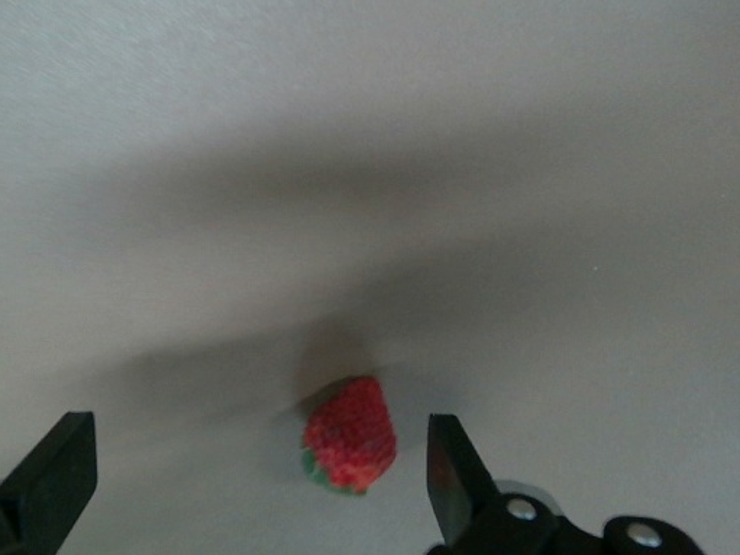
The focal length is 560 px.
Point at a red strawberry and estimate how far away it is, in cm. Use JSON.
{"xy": [349, 442], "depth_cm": 18.4}
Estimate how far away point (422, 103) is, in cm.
18.5
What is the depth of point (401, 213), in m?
0.192
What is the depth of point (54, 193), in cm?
17.9
